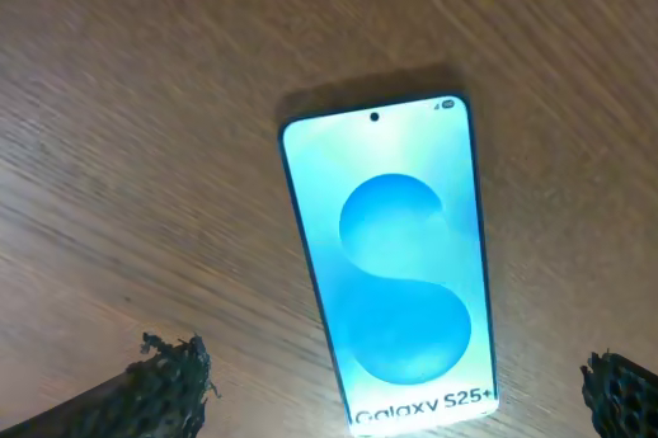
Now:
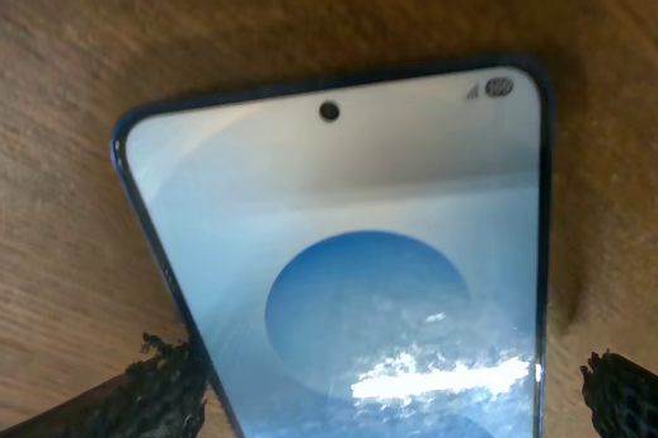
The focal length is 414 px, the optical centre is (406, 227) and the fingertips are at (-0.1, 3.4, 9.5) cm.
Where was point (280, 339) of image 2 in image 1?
[345, 237]
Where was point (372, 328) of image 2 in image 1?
[394, 235]
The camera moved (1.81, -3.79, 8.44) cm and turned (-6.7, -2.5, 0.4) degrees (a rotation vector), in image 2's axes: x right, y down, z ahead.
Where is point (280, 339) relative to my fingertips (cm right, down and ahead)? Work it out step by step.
Match in image 1: (345, 237)
Lens distortion: small
With the camera's turn undone = (345, 237) rotated by (6.7, 2.5, -0.4) degrees = (363, 189)
Disparity in y = 189 - 339 = -150 px
Pixels from centre = 189 - 227 = -38 px
Depth = (focal length * move down - pixels from centre * move ahead) / disparity = (414 * (-3.79) - (-38) * 8.44) / (-150) = (-1569.06 - (-320.72)) / (-150) = -1248.34 / (-150) = 8.3 cm
Right of the camera = (x - centre x) * depth / focal length = (280 - 406) * 8.3 / 414 = -2.5 cm
Down from the camera = (y - centre y) * depth / focal length = (339 - 227) * 8.3 / 414 = 2.2 cm
Offset = (right, down, depth) - fingertips = (-2.5, 2.2, 8.3) - (-0.1, 3.4, 9.5) = (-2.4, -1.2, -1.2) cm
Between the fingers? maybe
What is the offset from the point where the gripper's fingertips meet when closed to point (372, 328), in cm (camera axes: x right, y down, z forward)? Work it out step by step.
Match in image 1: (394, 235)
Lens distortion: small
With the camera's turn undone = (394, 235) rotated by (6.7, 2.5, -0.4) degrees = (412, 186)
Disparity in y = 186 - 328 = -142 px
Pixels from centre = 186 - 227 = -41 px
Depth = (focal length * move down - pixels from centre * move ahead) / disparity = (414 * (-3.79) - (-41) * 8.44) / (-142) = (-1569.06 - (-346.04)) / (-142) = -1223.02 / (-142) = 8.6 cm
Right of the camera = (x - centre x) * depth / focal length = (372 - 406) * 8.6 / 414 = -0.7 cm
Down from the camera = (y - centre y) * depth / focal length = (328 - 227) * 8.6 / 414 = 2.1 cm
Offset = (right, down, depth) - fingertips = (-0.7, 2.1, 8.6) - (-0.1, 3.4, 9.5) = (-0.6, -1.3, -0.9) cm
Between the fingers? maybe
